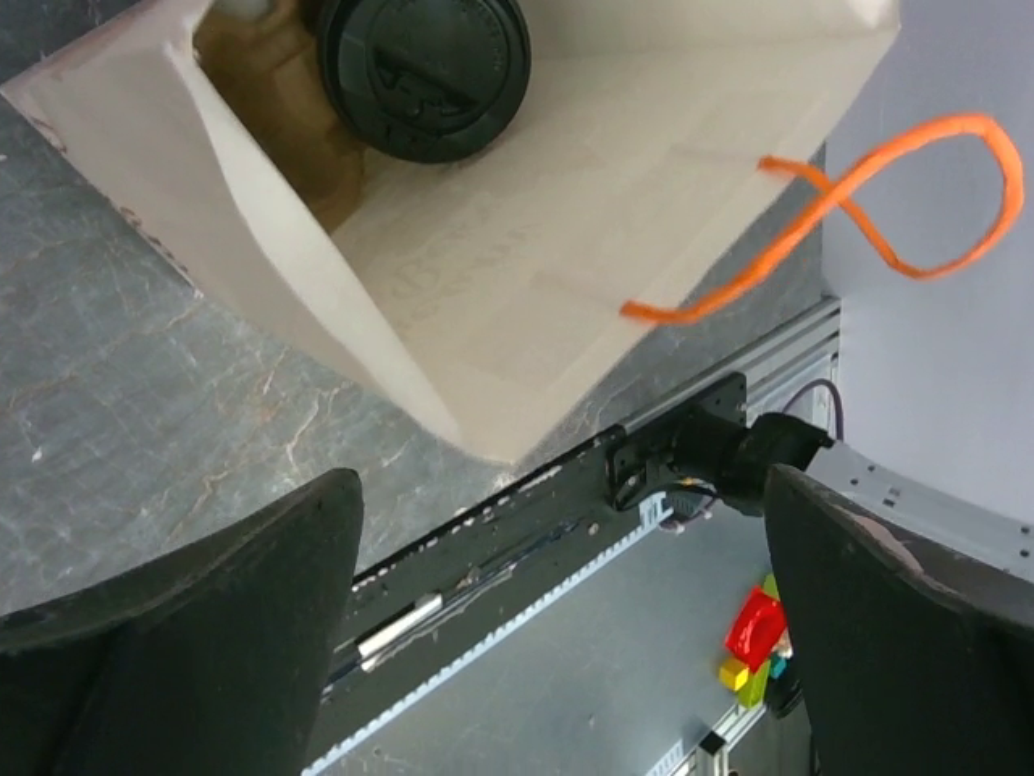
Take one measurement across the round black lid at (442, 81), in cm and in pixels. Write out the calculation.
Physical size: about 8.8 cm
Edge pixels: (323, 81), (527, 81)
Apparent size = 527 - 323 = 204 px
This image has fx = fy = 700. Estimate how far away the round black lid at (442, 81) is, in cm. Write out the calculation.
Depth = focal length * physical size / apparent size = 700 * 8.8 / 204 = 30.2 cm
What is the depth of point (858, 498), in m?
0.524
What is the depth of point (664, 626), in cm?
76.5
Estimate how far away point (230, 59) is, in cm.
31.9
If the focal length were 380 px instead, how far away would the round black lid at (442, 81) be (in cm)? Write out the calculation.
Depth = focal length * physical size / apparent size = 380 * 8.8 / 204 = 16.4 cm
